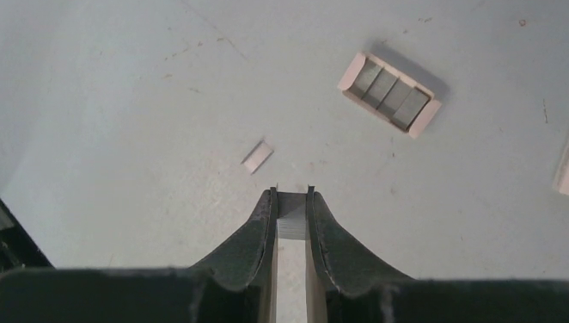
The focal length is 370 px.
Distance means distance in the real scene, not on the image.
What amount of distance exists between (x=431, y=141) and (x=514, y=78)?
0.211 feet

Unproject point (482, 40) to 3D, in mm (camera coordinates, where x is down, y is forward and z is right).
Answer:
(-79, 233, 129)

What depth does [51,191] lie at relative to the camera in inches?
15.37

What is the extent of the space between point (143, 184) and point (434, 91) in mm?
262

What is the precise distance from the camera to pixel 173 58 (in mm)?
317

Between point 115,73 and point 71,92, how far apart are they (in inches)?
2.28

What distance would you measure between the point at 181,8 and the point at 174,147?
117 mm

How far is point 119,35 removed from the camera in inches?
13.11

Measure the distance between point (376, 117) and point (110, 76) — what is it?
0.243m

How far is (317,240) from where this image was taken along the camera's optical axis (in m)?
0.094

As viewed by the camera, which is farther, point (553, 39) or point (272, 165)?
point (272, 165)

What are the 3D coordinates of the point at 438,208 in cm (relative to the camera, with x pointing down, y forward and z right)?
(3.3, 25.7, 10.9)

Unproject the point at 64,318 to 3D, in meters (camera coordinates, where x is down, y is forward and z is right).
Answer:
(0.013, 0.032, -0.019)

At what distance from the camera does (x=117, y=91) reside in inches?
13.49

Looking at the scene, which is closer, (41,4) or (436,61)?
(436,61)

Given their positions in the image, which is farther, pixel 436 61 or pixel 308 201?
pixel 436 61

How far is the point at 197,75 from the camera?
0.311 metres

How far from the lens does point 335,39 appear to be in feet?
0.874

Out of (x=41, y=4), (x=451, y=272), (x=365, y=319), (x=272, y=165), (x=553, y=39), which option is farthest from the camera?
(x=41, y=4)

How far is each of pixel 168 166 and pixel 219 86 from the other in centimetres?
8.8

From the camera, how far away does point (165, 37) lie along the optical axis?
1.039ft

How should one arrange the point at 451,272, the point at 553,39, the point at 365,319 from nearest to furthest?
1. the point at 365,319
2. the point at 553,39
3. the point at 451,272

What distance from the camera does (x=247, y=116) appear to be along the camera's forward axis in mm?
300
